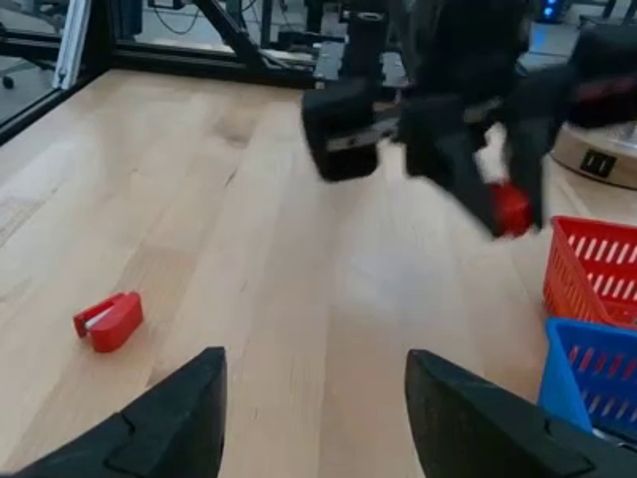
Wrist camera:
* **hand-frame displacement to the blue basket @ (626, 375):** Right: 0.17 m, then down: 0.08 m, then forward: 0.13 m
